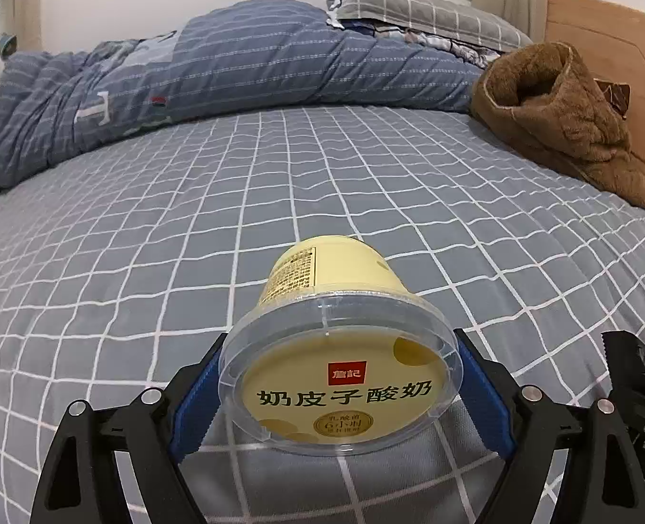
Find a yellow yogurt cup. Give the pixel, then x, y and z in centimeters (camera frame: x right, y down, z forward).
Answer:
(338, 354), at (0.4, 2.6, 7.9)

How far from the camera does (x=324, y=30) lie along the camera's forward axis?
0.515 metres

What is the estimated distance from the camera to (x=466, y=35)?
1.823 feet

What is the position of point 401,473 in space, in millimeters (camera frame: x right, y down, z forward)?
(34, 96, 104)

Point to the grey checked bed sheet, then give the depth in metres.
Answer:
[294, 195], 0.298 metres

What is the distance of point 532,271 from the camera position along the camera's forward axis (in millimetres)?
194

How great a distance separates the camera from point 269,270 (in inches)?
8.23

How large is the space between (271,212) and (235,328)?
0.200m

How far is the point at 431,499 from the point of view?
0.296ft

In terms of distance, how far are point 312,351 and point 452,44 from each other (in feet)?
2.808

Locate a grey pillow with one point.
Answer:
[418,11]

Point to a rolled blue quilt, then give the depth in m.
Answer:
(200, 82), 0.505 m

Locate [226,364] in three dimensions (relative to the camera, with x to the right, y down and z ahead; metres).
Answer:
(-0.029, 0.031, 0.082)

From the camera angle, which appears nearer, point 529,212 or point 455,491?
point 455,491

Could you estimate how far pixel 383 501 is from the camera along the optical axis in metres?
0.094

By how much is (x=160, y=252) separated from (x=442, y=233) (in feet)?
0.808

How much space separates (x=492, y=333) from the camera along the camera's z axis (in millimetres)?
156

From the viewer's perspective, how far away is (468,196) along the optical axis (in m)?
0.291

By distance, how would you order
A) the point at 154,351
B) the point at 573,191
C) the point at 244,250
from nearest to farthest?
the point at 154,351 < the point at 244,250 < the point at 573,191

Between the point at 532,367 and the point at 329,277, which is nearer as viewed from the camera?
the point at 329,277

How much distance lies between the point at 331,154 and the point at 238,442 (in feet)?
1.196

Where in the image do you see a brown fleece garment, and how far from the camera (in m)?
(565, 114), 0.301 m
